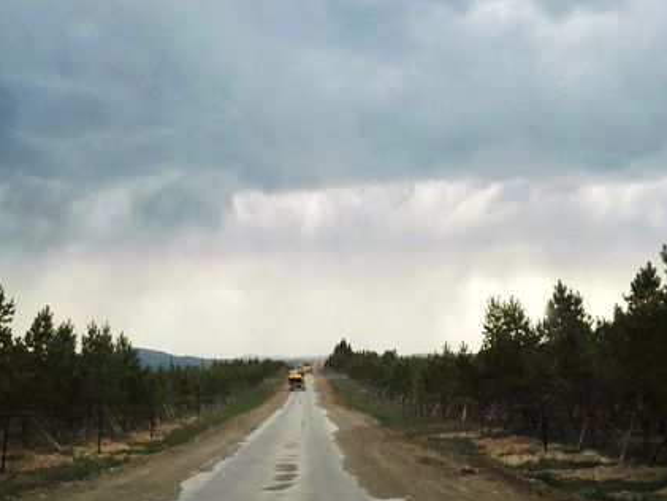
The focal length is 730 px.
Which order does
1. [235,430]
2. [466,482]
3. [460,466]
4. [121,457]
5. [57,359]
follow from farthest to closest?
[235,430], [57,359], [121,457], [460,466], [466,482]

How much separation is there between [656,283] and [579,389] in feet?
25.3

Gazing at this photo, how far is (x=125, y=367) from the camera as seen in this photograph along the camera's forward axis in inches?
2143

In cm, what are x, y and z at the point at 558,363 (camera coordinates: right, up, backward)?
(1262, -636, -4156)

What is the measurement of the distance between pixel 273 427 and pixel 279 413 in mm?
21564

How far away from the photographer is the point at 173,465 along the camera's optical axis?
30287 millimetres

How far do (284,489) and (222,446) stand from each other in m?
18.1

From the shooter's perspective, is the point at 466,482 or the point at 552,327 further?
the point at 552,327

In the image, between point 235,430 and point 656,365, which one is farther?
point 235,430

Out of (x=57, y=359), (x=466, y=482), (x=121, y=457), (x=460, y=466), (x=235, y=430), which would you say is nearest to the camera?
(x=466, y=482)

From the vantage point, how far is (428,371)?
224ft

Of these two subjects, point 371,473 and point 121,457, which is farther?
point 121,457

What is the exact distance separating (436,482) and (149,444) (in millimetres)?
25401

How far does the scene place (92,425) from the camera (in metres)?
50.4

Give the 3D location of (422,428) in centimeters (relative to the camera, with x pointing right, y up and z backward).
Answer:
(642, -1295, -5346)

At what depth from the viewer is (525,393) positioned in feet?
146

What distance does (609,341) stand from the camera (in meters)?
32.9

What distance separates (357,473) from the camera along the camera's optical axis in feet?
85.7

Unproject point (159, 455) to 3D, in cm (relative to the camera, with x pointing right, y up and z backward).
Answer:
(-861, -1012, -3582)

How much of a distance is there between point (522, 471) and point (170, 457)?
16248 mm

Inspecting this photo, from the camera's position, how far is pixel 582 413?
4188cm

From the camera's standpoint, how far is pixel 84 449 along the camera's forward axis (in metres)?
41.1

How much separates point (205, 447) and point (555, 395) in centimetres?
1991
